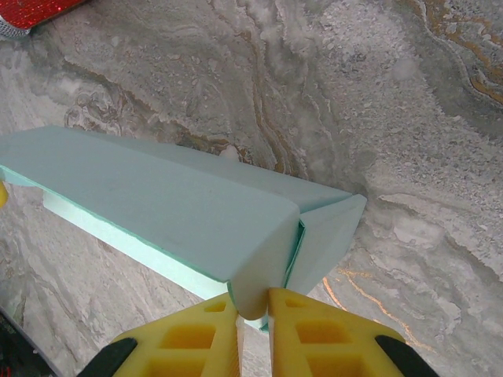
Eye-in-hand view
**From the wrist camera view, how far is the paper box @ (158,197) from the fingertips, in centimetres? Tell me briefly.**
I estimate 4.8 cm.

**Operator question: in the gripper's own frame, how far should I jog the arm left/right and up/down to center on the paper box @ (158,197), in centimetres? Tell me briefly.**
The gripper should go 3.4 cm left and 2.4 cm up.

